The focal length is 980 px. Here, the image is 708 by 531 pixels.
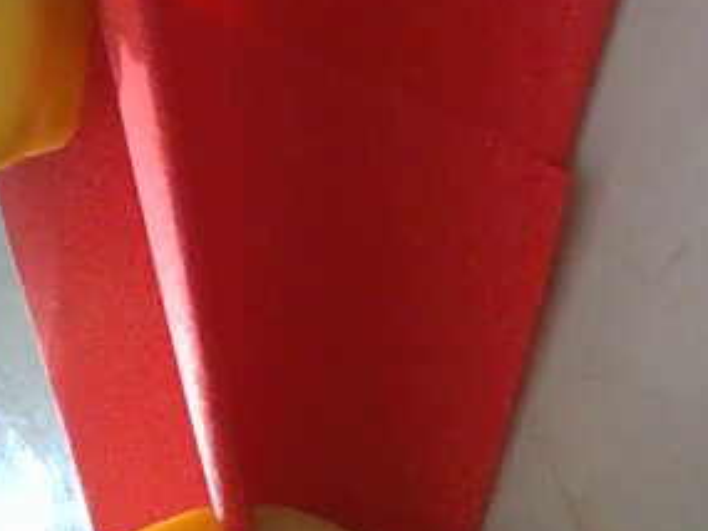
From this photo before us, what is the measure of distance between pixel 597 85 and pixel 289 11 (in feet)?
0.093

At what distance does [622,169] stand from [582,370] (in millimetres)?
16

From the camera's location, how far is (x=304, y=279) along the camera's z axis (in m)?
0.090

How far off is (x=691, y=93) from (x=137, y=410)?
73 millimetres

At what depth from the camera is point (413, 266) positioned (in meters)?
0.083

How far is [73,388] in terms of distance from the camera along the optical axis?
12.7 cm

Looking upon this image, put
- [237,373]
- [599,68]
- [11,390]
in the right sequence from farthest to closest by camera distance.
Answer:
[11,390]
[237,373]
[599,68]

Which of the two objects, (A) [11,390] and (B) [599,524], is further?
(A) [11,390]

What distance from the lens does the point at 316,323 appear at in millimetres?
89

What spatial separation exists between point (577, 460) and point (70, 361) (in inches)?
2.86

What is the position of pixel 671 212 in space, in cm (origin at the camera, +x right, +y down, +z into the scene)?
(2.2, -0.4, 7.1)

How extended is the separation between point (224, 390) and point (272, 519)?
12mm

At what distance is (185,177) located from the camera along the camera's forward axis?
94 mm

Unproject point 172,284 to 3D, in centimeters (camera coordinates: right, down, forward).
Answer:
(-1.9, 0.2, 10.1)

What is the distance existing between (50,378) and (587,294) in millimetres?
82

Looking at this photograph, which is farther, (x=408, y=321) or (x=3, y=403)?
(x=3, y=403)

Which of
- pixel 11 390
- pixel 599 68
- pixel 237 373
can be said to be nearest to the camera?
pixel 599 68

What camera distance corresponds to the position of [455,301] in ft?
0.265

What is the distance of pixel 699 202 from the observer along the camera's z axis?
0.070 meters

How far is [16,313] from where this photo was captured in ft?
0.474

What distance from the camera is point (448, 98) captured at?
7.9 cm

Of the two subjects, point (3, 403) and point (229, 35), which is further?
point (3, 403)

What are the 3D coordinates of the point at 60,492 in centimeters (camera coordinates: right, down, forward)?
(-4.2, 3.3, 13.8)
